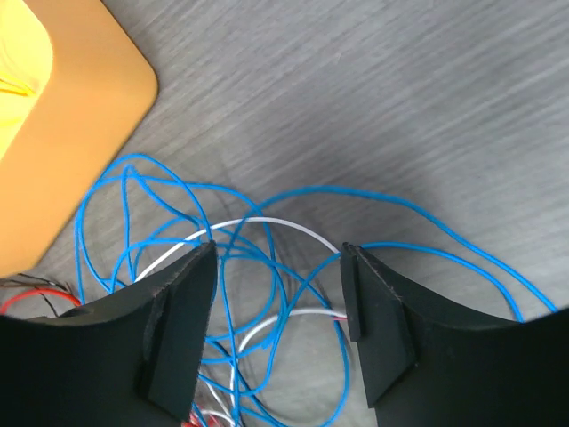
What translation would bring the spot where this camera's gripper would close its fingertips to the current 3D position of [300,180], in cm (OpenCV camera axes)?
(1.0, -3.3, 0.9)

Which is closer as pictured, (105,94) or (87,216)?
(105,94)

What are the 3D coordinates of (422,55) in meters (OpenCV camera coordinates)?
(0.053, -0.060, 0.133)

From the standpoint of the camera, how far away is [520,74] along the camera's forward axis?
12.1 centimetres

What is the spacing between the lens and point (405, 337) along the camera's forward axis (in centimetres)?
6.7

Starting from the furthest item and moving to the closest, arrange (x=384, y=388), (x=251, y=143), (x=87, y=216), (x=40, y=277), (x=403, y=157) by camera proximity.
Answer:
(x=40, y=277) → (x=87, y=216) → (x=251, y=143) → (x=403, y=157) → (x=384, y=388)

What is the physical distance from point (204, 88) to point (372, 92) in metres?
0.083

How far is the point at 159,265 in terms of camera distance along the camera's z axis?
0.646ft

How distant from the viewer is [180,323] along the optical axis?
3.45 inches

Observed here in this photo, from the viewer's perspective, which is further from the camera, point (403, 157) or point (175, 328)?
point (403, 157)

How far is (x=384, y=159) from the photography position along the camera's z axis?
0.142 meters

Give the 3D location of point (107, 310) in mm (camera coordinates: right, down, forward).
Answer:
(-40, 22, 77)

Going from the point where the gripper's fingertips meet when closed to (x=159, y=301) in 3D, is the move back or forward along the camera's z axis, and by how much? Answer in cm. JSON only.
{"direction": "back", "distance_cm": 6.5}

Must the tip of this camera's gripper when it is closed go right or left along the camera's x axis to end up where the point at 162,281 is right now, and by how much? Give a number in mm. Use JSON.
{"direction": "left", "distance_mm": 33}

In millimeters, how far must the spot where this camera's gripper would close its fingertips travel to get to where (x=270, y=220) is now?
21

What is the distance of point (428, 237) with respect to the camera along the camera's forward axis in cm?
13.9

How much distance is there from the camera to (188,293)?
0.322 ft

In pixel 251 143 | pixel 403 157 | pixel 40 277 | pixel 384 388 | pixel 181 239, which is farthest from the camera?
pixel 40 277

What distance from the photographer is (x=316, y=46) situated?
0.487 ft

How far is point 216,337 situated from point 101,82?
0.439 ft

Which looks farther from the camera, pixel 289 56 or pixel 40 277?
pixel 40 277

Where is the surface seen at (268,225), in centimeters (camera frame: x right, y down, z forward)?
(-0.8, 0.6, 16.7)

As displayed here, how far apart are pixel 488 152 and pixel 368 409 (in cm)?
9.8

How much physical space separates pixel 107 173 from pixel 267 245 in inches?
4.35

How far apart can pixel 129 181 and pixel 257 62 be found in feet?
0.330

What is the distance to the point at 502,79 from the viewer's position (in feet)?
0.404
